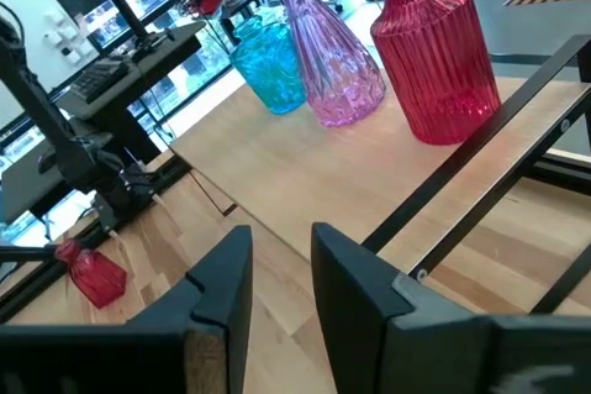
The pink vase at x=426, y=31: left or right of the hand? That's right.
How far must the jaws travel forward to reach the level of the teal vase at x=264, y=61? Approx. 32 cm.
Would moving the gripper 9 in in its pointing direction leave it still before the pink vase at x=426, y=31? No
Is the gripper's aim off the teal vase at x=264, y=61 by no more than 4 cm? Yes
